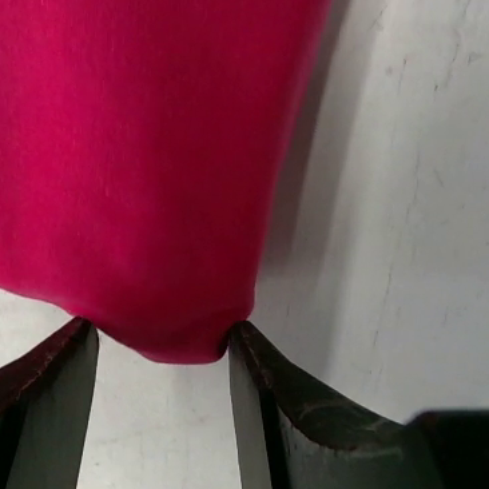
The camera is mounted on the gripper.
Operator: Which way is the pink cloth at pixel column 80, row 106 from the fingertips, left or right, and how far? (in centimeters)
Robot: Best guess: 1.6cm to the left.
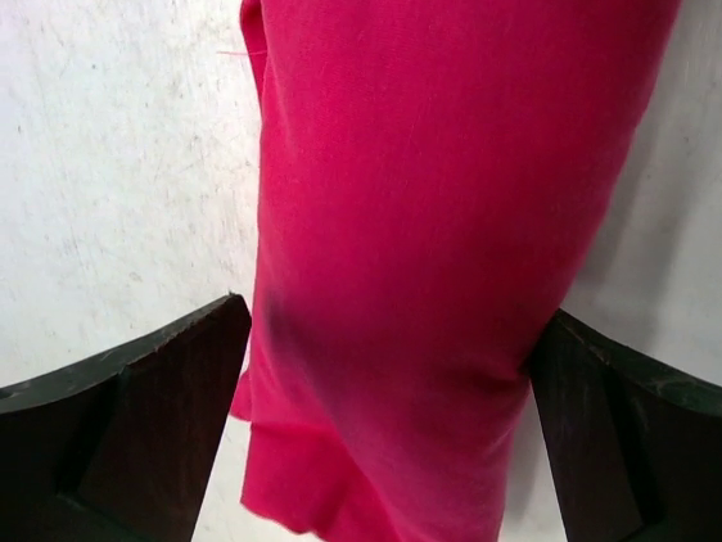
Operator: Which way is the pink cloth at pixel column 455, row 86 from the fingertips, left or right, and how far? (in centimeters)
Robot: Best guess: 1.6cm to the right.
